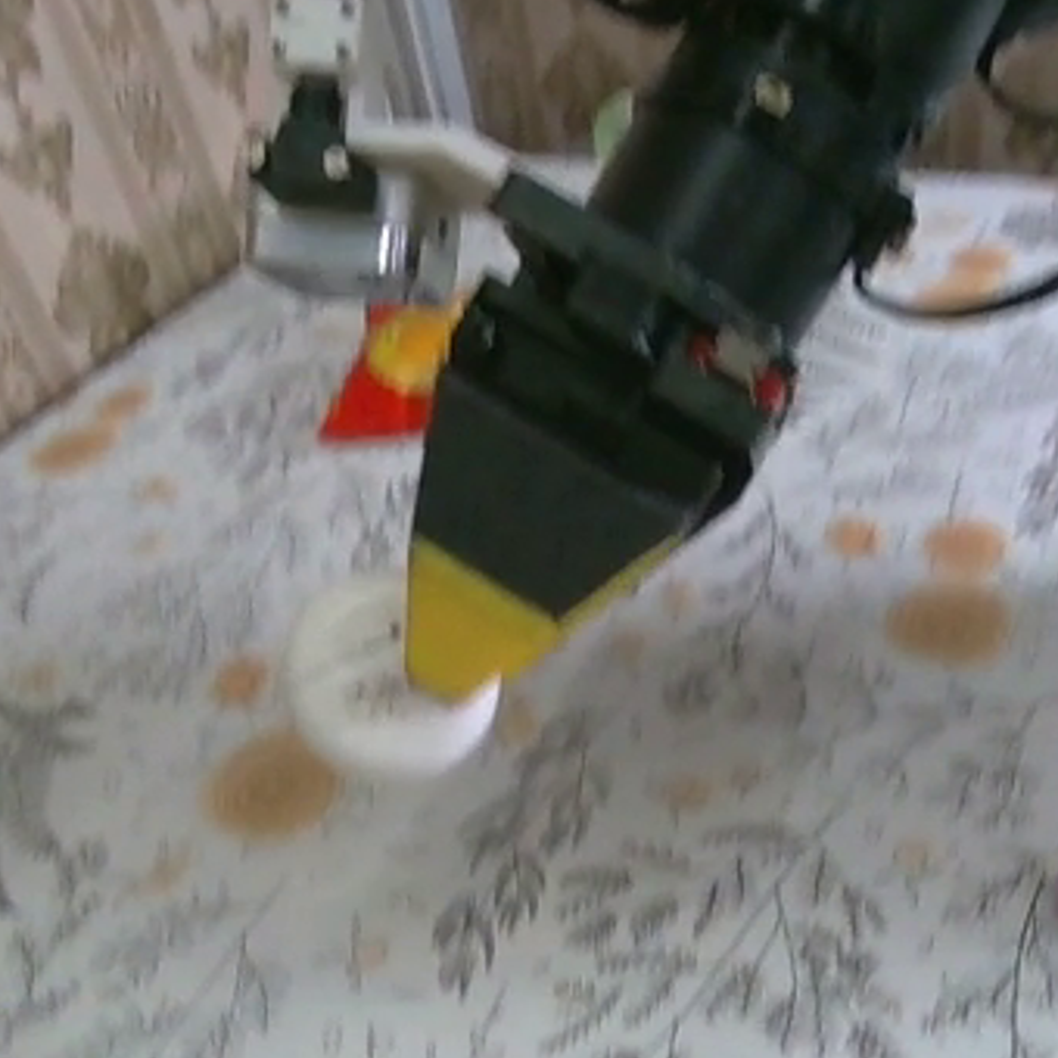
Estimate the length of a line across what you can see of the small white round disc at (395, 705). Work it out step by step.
Real size ≈ 5.1 cm
Opposite edges: (309, 608), (449, 766)
Size in pixels = √((449 - 309)² + (766 - 608)²) = 211 px
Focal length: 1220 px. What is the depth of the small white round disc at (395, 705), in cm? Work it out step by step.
Depth = focal length · real size / size in pixels = 1220 · 5.1 / 211 = 29.5 cm
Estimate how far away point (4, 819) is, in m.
0.389
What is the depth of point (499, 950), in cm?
32.5
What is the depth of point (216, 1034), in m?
0.319
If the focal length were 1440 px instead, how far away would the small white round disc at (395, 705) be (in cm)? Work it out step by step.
Depth = focal length · real size / size in pixels = 1440 · 5.1 / 211 = 34.8 cm
